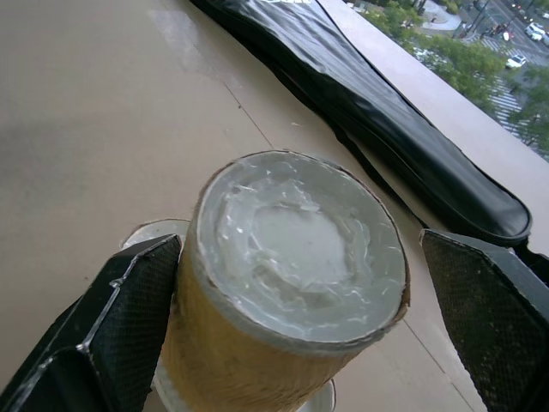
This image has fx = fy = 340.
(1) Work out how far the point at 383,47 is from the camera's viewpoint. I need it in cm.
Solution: 57.6 cm.
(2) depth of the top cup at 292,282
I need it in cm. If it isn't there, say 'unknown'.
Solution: 7.7 cm.
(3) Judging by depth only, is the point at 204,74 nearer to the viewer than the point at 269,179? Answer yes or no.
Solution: No.
